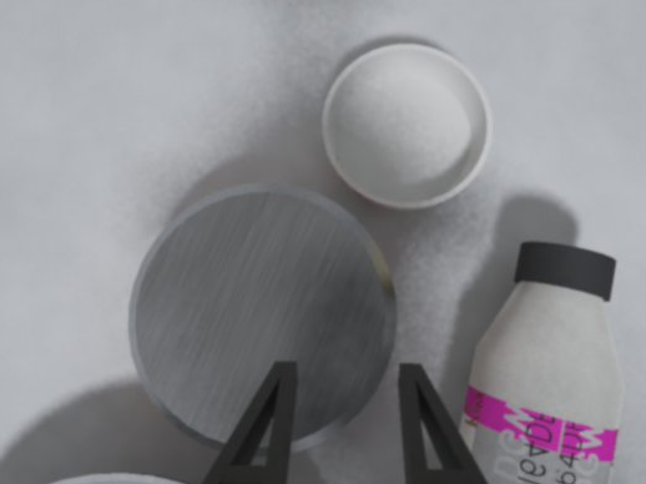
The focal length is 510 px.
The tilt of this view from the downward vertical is 6 degrees.
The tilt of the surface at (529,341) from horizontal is 43 degrees.
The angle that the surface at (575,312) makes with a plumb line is 69 degrees.
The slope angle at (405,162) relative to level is 0 degrees.
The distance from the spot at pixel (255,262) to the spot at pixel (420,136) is 82 mm.
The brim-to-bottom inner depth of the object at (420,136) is 15 mm.
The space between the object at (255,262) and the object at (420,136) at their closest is 9 mm.
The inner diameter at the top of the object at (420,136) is 57 mm.
